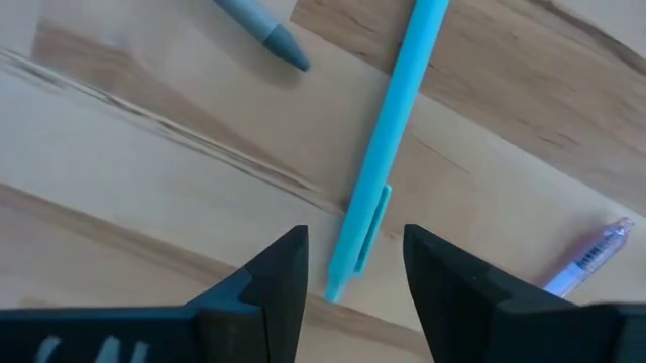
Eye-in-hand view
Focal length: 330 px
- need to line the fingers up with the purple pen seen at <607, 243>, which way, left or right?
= right
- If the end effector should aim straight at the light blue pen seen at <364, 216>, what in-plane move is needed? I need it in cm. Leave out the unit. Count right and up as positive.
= [+0.2, +0.3]
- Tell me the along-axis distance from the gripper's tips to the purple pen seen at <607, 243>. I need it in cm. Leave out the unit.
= 2.3
